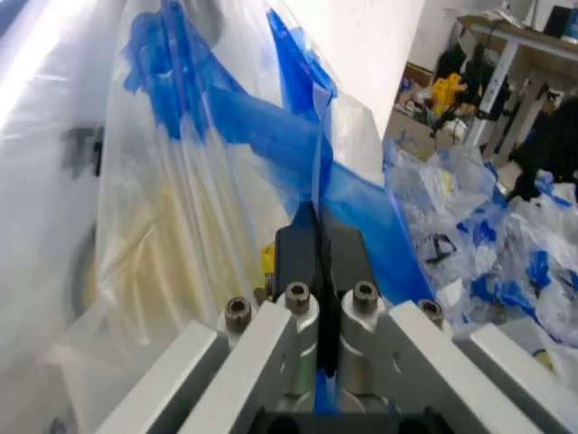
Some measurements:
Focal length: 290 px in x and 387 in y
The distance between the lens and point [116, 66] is 18.6 cm.
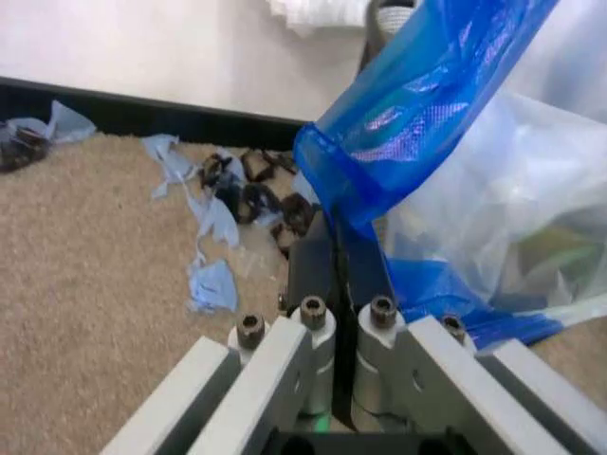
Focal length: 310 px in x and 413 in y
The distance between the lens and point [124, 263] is 35.9 cm.
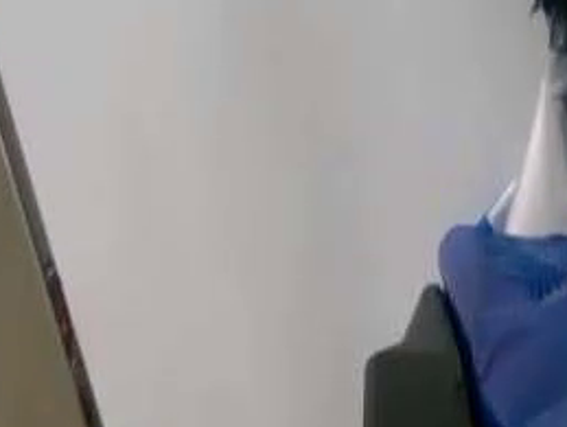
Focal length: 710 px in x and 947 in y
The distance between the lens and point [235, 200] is 63.8 cm.
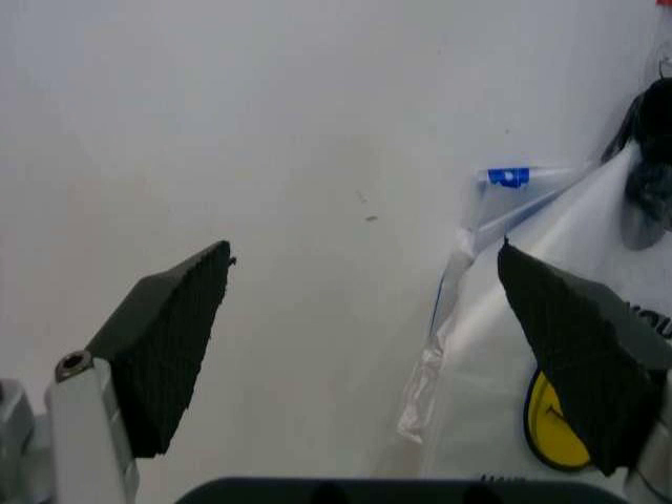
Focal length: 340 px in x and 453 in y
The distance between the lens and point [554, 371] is 9.6 cm.
